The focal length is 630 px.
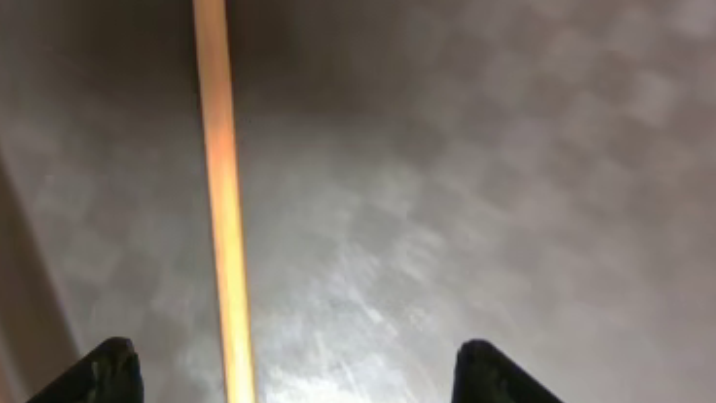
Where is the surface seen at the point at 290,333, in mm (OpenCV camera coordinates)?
(-18, 35, 169)

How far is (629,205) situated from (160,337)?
129mm

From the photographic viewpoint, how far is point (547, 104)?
0.168 meters

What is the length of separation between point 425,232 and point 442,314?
2.3cm

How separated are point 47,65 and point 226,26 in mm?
45

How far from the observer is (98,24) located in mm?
146

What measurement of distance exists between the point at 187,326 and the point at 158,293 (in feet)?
0.038

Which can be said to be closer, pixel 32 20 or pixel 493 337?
pixel 32 20

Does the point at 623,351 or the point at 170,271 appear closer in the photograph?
the point at 170,271

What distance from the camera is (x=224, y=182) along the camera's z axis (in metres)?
0.159

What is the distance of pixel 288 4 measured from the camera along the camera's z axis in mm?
153

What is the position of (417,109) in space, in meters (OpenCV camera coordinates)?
(0.015, -0.024, 0.163)

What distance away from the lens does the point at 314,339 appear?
0.170 m

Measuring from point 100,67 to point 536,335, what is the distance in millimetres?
134

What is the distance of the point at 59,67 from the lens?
0.147 meters

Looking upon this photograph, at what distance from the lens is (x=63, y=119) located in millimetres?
149

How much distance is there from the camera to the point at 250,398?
17.1 centimetres

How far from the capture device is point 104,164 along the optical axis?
15.3 cm

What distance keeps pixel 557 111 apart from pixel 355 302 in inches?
2.85

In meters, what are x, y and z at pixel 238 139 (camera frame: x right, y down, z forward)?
(-0.031, -0.016, 0.157)

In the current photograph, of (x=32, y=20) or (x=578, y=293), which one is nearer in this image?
(x=32, y=20)
